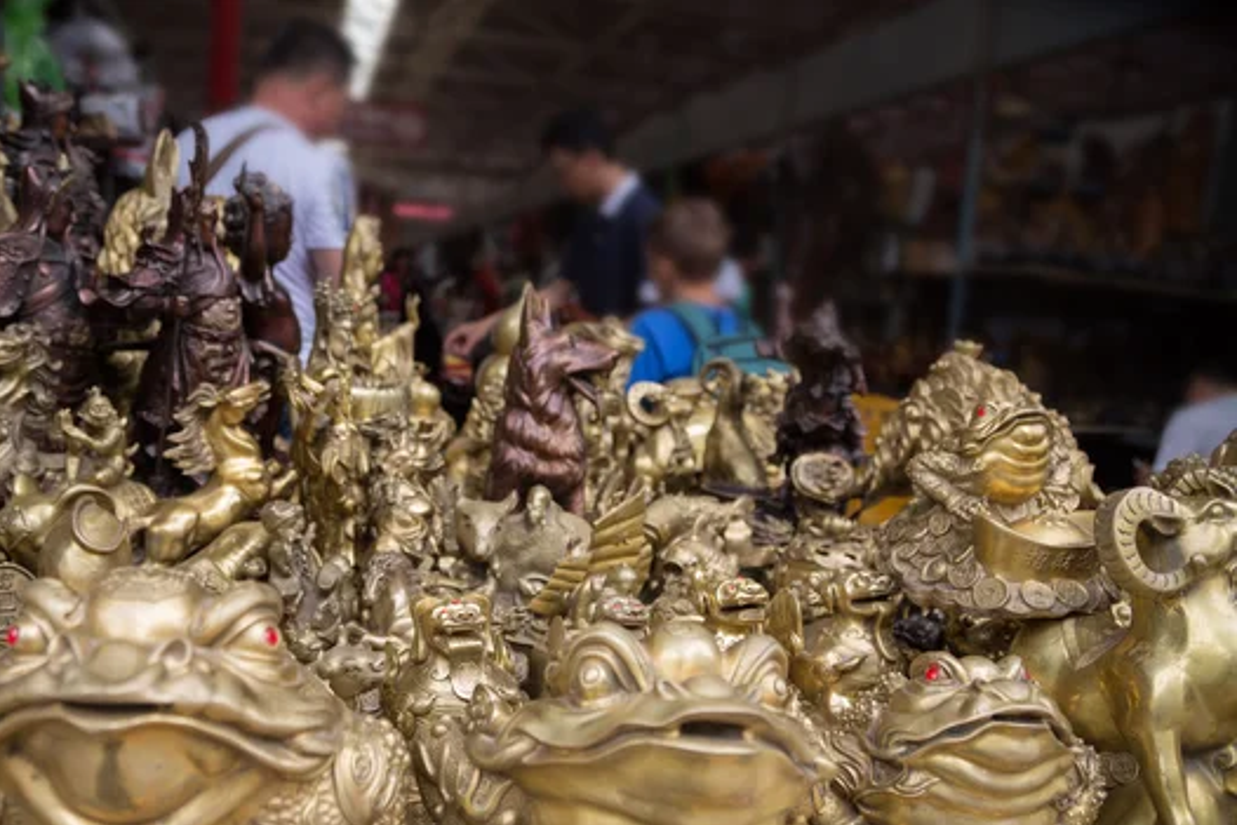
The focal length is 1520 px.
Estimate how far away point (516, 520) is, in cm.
99.8
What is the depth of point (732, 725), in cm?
67.1
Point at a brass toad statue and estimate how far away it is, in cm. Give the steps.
Position in the image: (1000, 522)
Edges: (995, 400), (1003, 619)
Span in the image = √((1003 − 995)² + (619 − 400)²) = 219 px
Physical span ≈ 13.4 cm
Distance from the camera = focal length × physical span ÷ span in the image = 1520 × 13.4 ÷ 219 = 93.0 cm
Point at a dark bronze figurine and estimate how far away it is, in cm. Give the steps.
Position in the image: (184, 316)
Edges: (161, 485), (198, 128)
Span in the image = √((198 − 161)² + (485 − 128)²) = 359 px
Physical span ≈ 24.2 cm
Distance from the camera = focal length × physical span ÷ span in the image = 1520 × 24.2 ÷ 359 = 102.5 cm
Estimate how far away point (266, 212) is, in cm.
107.7
